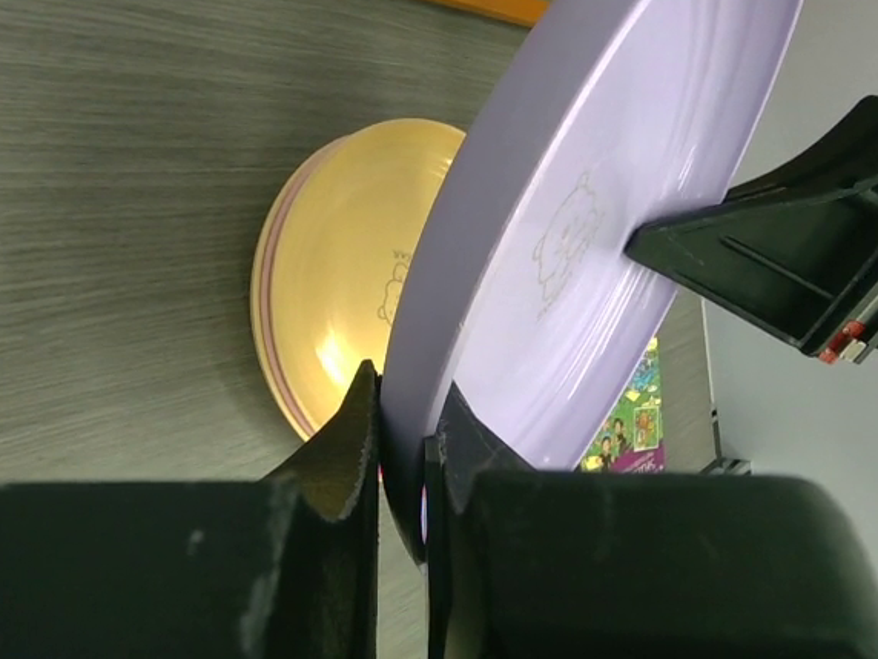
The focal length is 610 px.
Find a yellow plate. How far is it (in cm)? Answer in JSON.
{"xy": [330, 272], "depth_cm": 31.7}
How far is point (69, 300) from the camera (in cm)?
25.1
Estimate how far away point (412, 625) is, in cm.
37.0
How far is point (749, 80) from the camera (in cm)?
20.6
